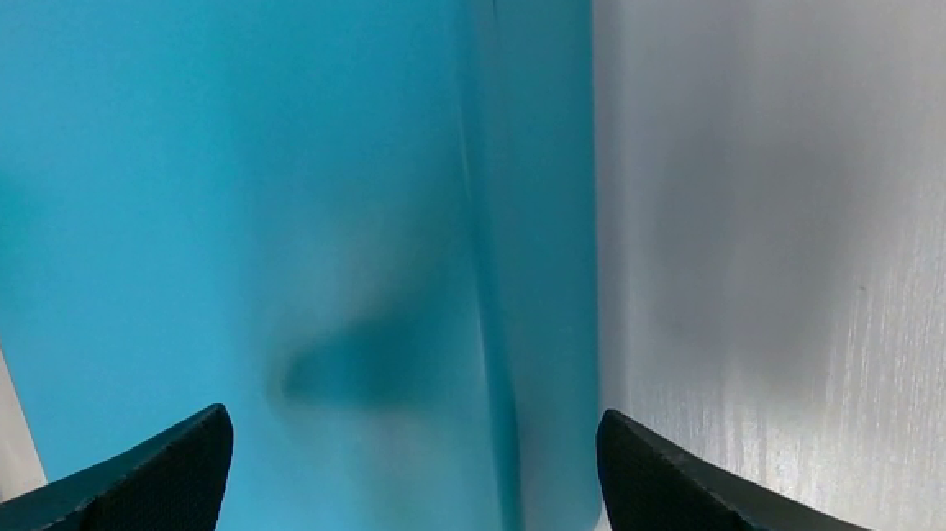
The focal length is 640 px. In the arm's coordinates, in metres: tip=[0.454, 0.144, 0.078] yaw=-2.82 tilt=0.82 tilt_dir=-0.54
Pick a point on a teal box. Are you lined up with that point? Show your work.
Teal box: pixel (281, 189)
Going straight down, the gripper lands at: (411, 425)
Offset right in the picture ≈ -0.027 m
Offset up in the picture ≈ 0.053 m
Picture right, in the arm's axes = (cos(yaw), sin(yaw)) = (cos(-2.82), sin(-2.82)) = (-0.949, -0.316)
Picture up, in the arm's axes = (-sin(yaw), cos(yaw)) = (0.316, -0.949)
Move = offset right * picture right + offset up * picture up = -0.027 * (-0.949, -0.316) + 0.053 * (0.316, -0.949) = (0.042, -0.042) m
Target = tip + move = (0.454, 0.144) + (0.042, -0.042) = (0.496, 0.102) m
Length of the move = sqrt(0.042^2 + (-0.042)^2) = 0.059 m
Lined up (within 0.02 m)? 0.059 >= 0.02, so no
